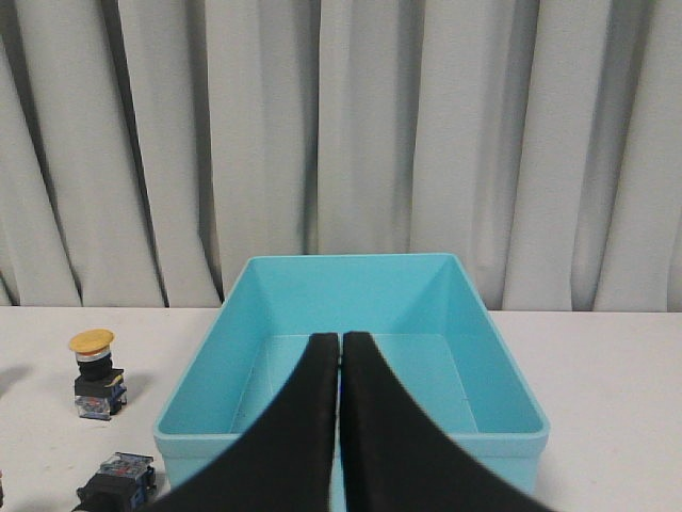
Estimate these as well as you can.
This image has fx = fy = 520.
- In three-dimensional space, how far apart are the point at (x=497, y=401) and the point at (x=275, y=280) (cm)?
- about 28.7 cm
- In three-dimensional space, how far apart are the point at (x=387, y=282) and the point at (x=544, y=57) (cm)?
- about 29.1 cm
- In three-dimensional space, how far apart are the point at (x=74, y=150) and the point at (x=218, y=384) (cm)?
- about 37.5 cm
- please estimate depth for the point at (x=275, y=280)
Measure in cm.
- about 59.6 cm
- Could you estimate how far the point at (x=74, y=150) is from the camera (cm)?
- about 63.5 cm
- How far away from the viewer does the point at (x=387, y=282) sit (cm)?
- about 59.4 cm
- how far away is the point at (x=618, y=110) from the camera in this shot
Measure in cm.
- about 58.7 cm
